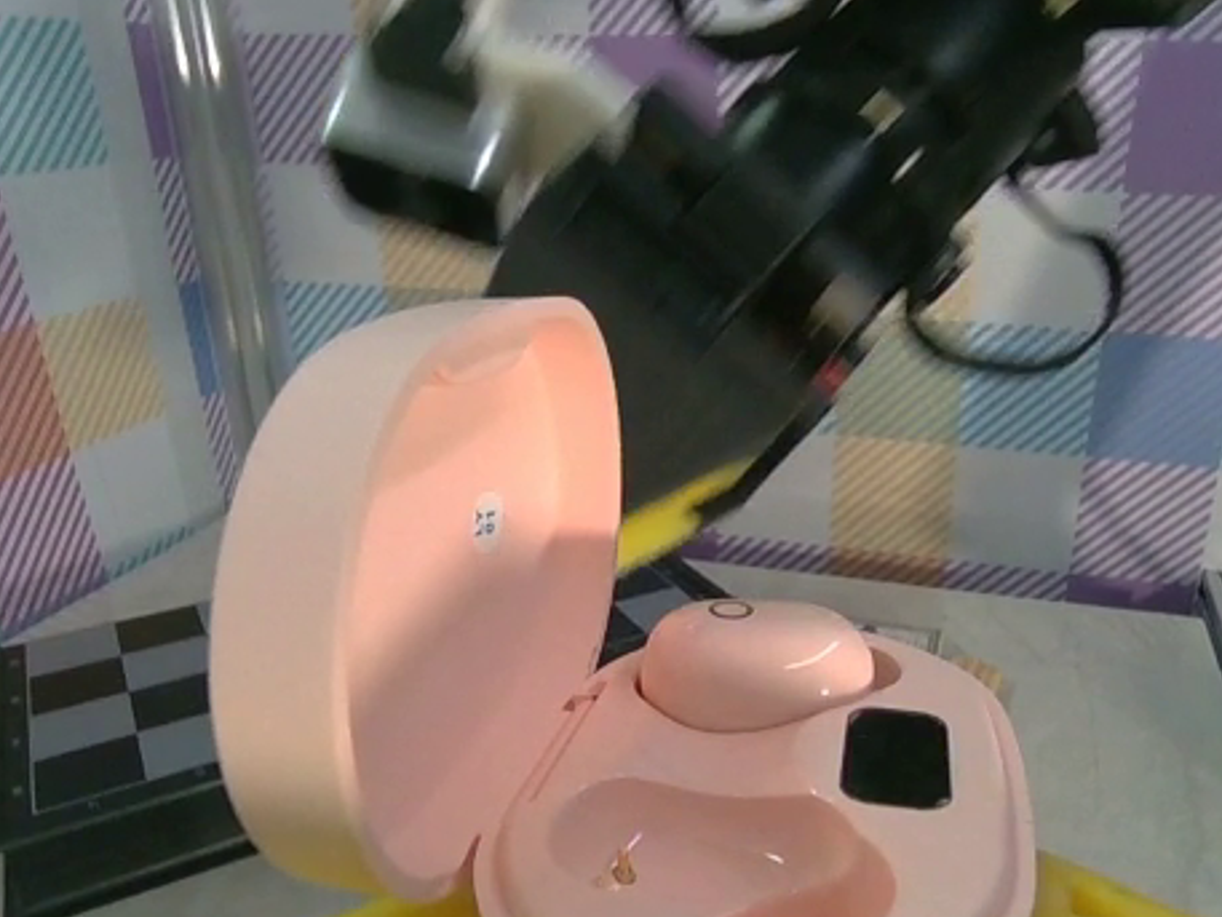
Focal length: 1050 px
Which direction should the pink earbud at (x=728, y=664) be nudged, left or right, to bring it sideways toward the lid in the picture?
left
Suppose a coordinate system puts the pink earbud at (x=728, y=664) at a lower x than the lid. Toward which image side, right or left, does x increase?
left
